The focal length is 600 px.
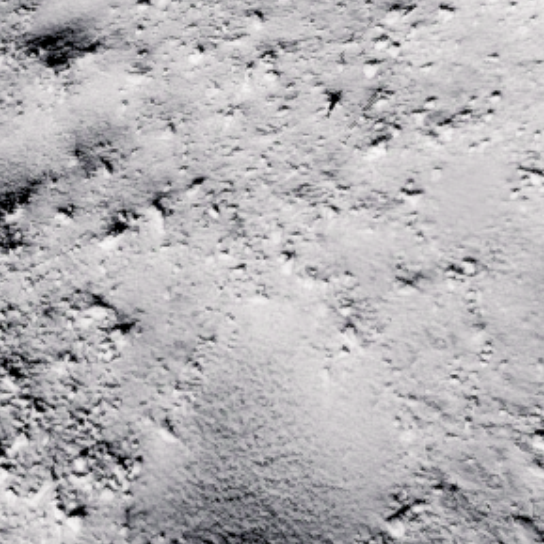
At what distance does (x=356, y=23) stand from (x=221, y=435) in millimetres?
1901

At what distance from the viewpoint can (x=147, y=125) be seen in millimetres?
3079

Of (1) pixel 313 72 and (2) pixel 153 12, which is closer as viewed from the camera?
(1) pixel 313 72

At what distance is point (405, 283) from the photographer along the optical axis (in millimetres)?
2180

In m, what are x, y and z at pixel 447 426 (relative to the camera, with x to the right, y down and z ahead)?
(0.57, 0.50, 1.95)

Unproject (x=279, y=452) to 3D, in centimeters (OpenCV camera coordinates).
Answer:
(3, 63, 217)

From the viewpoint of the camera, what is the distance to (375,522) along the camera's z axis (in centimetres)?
195

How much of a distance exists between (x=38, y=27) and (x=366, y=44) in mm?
2302

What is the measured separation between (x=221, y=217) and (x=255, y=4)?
4.00 ft

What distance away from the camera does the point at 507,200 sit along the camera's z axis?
2113mm

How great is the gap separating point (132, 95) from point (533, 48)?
201 centimetres

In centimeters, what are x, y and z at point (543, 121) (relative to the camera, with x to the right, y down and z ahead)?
(100, -56, 212)

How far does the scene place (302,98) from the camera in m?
2.70

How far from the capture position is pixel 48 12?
12.7 feet

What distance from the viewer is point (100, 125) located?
3.24 metres

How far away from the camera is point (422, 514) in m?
1.90

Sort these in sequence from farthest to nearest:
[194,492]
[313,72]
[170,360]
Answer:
[313,72]
[170,360]
[194,492]

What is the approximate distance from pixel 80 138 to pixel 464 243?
7.06ft

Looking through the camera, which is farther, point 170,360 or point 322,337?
point 170,360

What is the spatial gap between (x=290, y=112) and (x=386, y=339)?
117cm

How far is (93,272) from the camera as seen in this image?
288 centimetres

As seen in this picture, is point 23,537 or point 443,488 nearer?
point 443,488

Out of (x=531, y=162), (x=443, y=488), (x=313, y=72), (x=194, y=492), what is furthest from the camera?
(x=313, y=72)
